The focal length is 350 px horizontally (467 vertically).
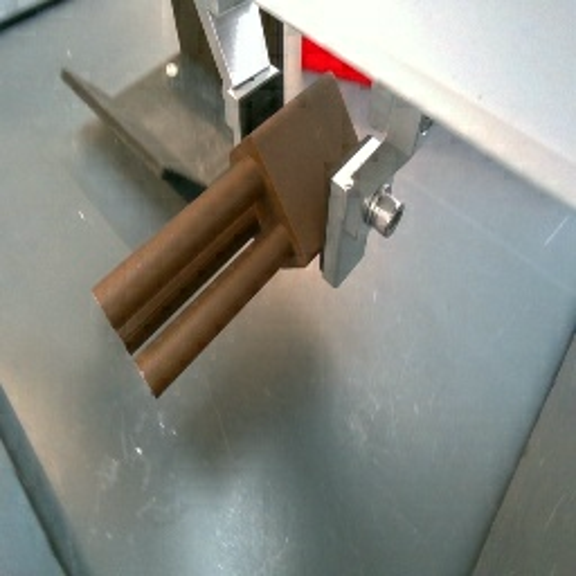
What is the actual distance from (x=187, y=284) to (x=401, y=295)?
0.430ft

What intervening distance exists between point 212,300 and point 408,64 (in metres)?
0.071

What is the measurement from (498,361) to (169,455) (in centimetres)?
17.0

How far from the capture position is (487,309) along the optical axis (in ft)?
0.641

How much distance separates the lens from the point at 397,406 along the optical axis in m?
0.173

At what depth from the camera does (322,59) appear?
29.2cm

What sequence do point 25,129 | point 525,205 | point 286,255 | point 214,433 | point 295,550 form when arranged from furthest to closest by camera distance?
1. point 25,129
2. point 525,205
3. point 214,433
4. point 295,550
5. point 286,255

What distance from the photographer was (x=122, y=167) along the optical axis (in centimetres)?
25.5

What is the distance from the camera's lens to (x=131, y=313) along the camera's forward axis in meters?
0.103

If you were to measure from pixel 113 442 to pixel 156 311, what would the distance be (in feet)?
0.286

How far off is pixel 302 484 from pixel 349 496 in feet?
0.070

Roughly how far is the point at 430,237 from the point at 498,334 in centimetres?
5.8

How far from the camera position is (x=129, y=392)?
0.590 feet

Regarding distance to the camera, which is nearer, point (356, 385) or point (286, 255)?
point (286, 255)

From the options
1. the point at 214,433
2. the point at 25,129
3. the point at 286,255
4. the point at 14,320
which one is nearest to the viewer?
the point at 286,255

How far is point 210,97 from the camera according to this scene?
0.907 ft

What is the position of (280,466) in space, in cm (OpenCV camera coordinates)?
(-0.1, 6.2, 16.2)

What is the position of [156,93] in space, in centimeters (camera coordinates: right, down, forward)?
(-10.1, -11.8, 28.2)

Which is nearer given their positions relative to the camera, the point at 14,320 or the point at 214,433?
the point at 214,433

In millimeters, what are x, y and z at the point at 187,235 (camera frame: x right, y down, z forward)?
(-28, -12, 106)

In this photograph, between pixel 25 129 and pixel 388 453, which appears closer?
pixel 388 453

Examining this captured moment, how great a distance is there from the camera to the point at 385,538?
148 millimetres

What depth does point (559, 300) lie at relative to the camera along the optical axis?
0.197 metres
